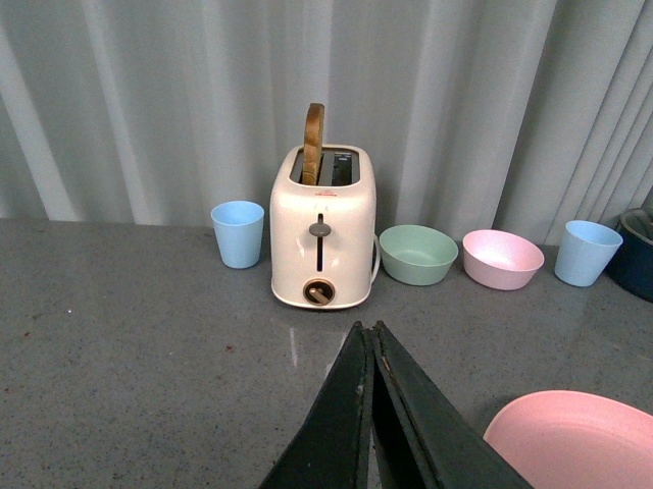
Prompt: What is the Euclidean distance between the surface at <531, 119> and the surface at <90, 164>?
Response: 29.2in

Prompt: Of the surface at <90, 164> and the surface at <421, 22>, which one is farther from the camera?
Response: the surface at <90, 164>

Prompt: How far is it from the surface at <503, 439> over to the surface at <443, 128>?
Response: 18.1in

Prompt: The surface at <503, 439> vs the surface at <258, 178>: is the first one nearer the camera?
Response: yes

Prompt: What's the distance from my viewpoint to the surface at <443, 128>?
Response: 25.4in

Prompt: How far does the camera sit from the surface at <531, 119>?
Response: 24.8in

